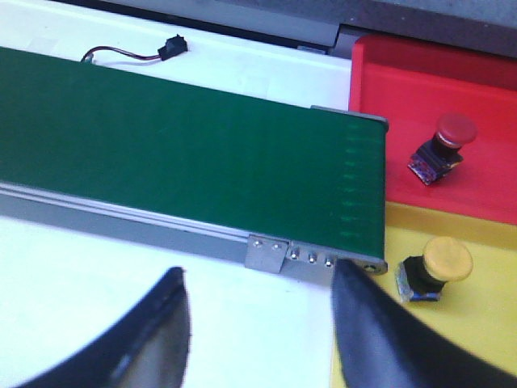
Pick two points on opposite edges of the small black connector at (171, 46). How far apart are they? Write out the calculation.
True size ≈ 3.9 cm
Opposite edges: (158, 52), (186, 41)
Apparent size = √((186 - 158)² + (52 - 41)²) = 30 px
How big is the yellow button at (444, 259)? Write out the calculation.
True size ≈ 3.7 cm
Opposite edges: (424, 259), (472, 259)
Apparent size = 472 - 424 = 48 px
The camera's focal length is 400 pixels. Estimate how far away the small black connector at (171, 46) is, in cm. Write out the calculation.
Distance from the camera = focal length · true size / apparent size = 400 · 3.9 / 30 = 52.0 cm
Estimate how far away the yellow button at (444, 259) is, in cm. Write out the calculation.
Distance from the camera = focal length · true size / apparent size = 400 · 3.7 / 48 = 30.8 cm
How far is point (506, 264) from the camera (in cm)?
39.6
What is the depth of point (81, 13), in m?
0.547
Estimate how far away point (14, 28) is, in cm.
52.1
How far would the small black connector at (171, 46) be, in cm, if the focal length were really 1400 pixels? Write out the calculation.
Distance from the camera = focal length · true size / apparent size = 1400 · 3.9 / 30 = 182.0 cm
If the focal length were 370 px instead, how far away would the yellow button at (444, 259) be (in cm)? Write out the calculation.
Distance from the camera = focal length · true size / apparent size = 370 · 3.7 / 48 = 28.5 cm
